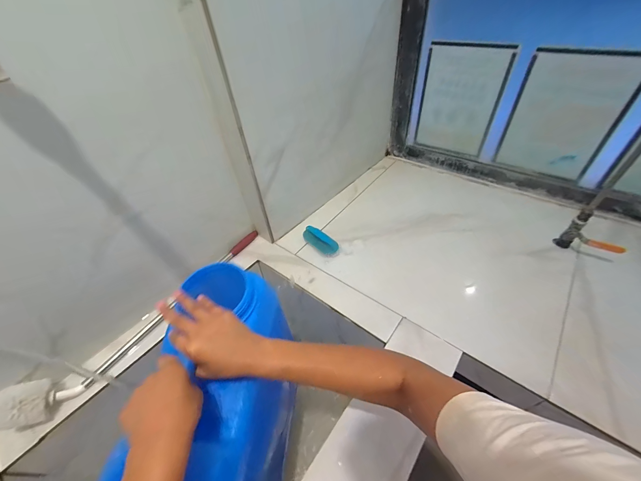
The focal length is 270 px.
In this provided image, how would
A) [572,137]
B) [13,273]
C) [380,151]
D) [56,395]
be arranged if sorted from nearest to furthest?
1. [13,273]
2. [56,395]
3. [572,137]
4. [380,151]

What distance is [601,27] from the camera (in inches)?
22.04

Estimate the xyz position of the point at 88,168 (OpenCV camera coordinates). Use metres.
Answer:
(-0.392, -0.122, 0.458)

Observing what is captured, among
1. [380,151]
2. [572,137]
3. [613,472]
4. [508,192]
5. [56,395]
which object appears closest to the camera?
[613,472]

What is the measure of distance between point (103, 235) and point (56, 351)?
24.6 cm

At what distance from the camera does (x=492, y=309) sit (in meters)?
0.703

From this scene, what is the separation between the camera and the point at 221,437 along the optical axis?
0.341m

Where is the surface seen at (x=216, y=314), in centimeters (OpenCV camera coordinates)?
(-14.7, 10.5, 38.3)

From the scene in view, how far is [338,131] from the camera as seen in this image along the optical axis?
78.4cm

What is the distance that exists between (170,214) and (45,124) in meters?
0.247

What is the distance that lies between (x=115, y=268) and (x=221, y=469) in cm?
42.2

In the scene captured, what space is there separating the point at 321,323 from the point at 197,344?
1.332ft

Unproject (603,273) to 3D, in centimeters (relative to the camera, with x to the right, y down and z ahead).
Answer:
(68.7, 8.1, 65.7)

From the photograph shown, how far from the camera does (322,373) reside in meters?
0.354

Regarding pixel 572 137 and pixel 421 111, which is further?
pixel 421 111

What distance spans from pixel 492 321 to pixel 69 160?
949mm

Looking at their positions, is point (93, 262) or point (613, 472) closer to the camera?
point (613, 472)

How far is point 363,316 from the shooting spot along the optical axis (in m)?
0.612

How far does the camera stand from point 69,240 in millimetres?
478

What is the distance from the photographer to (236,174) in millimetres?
662

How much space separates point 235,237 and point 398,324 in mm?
479

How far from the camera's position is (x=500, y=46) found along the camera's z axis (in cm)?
68.6

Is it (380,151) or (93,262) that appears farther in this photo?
(380,151)
